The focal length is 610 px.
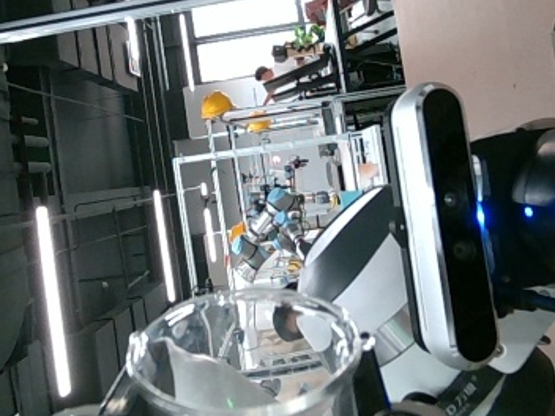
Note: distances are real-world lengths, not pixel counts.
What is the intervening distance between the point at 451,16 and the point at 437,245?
2.426ft

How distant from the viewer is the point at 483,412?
39.3cm

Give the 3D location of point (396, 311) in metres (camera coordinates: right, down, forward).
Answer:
(0.074, 0.063, 0.383)

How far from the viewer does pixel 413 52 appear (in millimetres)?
1282

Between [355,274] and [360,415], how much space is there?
0.27 meters

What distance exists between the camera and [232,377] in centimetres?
16.3

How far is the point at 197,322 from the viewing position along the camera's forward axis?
16.4cm

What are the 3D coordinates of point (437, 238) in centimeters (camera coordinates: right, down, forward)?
(7.5, 1.4, 28.7)

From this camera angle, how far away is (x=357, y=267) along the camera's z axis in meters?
0.40

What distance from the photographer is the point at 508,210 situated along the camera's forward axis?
1.027 feet

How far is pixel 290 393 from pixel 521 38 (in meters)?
0.61

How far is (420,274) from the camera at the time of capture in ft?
0.98

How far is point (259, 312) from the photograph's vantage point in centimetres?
16.8

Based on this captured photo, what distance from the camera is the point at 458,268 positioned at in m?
0.29

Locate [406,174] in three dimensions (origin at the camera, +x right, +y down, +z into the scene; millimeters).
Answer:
(64, -17, 302)

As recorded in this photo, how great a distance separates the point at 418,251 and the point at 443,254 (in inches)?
0.63
